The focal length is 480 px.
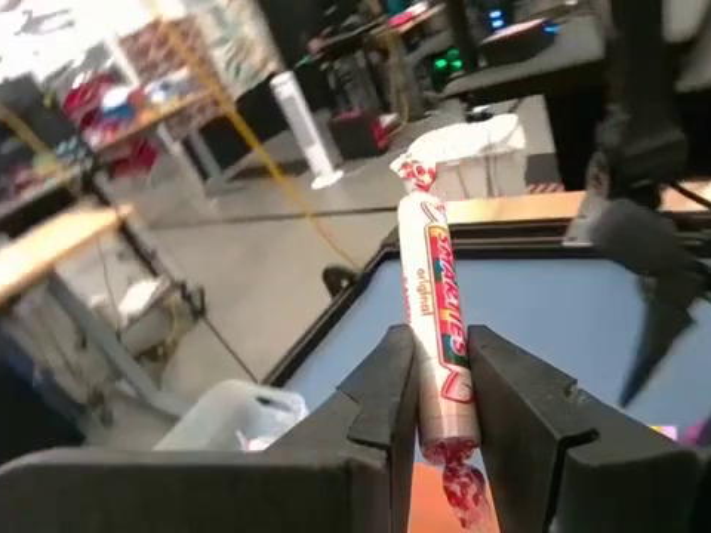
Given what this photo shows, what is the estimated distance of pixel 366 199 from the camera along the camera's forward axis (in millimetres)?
3653

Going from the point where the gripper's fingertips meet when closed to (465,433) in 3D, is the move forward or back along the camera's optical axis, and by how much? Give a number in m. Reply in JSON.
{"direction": "back", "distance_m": 0.021}

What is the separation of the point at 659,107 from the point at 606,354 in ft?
0.825

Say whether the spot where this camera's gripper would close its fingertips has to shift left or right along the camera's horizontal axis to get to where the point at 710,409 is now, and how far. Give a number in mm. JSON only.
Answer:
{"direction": "right", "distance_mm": 266}

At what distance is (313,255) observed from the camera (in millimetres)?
3161

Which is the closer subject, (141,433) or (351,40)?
(141,433)

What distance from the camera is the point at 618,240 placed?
0.241m

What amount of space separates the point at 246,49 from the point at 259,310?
2.916 m

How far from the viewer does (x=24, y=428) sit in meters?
2.182

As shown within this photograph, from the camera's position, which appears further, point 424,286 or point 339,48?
point 339,48

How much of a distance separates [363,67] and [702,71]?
389.0 centimetres

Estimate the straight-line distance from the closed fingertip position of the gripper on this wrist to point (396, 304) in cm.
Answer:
56.3

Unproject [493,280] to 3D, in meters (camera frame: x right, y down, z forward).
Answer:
(0.184, 0.019, 0.624)

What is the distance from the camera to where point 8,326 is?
244.6 cm

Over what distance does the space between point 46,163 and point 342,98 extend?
2.626 metres

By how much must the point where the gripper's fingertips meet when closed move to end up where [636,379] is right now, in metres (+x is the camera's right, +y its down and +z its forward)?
(0.145, 0.046, 0.158)

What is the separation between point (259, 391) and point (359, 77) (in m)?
4.316

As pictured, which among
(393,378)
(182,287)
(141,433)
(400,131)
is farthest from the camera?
(400,131)

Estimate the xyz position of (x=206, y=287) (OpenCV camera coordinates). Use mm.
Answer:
(-1015, 148, 3375)

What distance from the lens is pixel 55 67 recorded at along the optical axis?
3.618 metres

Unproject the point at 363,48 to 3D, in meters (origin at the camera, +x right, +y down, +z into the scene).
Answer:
(0.077, -1.939, 4.271)

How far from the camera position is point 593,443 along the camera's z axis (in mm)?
56

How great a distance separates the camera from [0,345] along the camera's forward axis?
7.467 ft

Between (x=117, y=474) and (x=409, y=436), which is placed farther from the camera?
(x=409, y=436)

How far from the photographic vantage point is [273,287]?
9.745 feet

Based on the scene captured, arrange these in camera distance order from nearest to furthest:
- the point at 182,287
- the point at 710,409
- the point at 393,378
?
the point at 393,378 → the point at 710,409 → the point at 182,287

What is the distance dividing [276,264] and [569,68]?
8.499 ft
